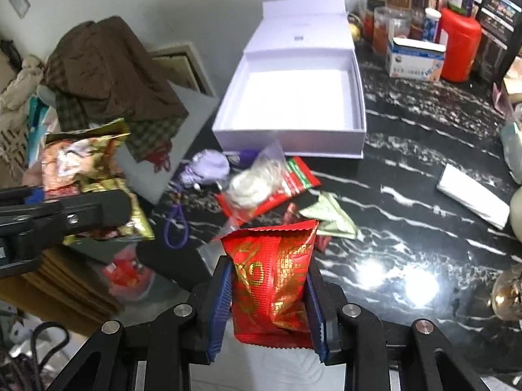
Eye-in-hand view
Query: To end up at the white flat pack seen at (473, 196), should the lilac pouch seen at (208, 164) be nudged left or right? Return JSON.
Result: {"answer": "right"}
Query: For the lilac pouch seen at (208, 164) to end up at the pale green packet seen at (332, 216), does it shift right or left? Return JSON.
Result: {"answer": "right"}
